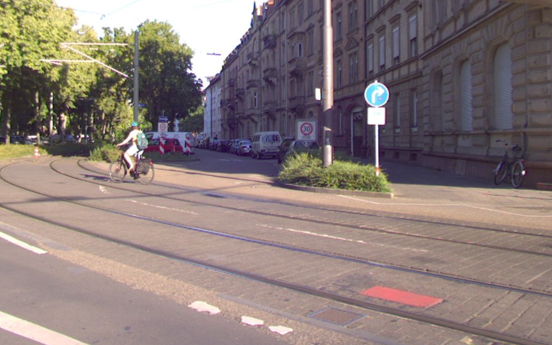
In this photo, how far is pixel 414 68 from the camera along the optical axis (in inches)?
1090

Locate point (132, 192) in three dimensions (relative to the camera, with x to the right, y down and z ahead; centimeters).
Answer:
(-388, 52, 1483)

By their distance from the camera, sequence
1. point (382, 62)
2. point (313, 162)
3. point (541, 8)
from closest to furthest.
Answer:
point (541, 8) → point (313, 162) → point (382, 62)

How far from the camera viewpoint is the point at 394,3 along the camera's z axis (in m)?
30.4

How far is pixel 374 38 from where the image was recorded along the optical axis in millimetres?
34735

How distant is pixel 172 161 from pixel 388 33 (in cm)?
1448

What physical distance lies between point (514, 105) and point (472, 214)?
6.09m

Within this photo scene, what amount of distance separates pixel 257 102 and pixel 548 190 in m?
63.8

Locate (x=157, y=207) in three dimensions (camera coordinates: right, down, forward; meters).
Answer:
(-2.40, 0.68, 11.13)

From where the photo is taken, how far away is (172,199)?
13320 mm

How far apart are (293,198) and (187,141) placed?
2395 centimetres

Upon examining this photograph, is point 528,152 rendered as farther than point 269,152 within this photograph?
No

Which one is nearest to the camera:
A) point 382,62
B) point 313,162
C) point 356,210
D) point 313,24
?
point 356,210

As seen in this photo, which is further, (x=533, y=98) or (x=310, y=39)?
(x=310, y=39)

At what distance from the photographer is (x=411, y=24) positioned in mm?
27957

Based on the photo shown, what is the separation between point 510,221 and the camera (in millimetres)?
9907

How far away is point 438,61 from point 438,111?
2733mm

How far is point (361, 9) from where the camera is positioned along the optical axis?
37.2 metres

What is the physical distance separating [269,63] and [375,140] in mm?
34885

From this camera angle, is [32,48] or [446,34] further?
[32,48]

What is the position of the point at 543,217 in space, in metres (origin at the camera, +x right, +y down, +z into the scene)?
(4.72, 0.75, 10.49)

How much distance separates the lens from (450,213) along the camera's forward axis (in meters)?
10.9

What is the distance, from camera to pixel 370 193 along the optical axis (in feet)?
46.5
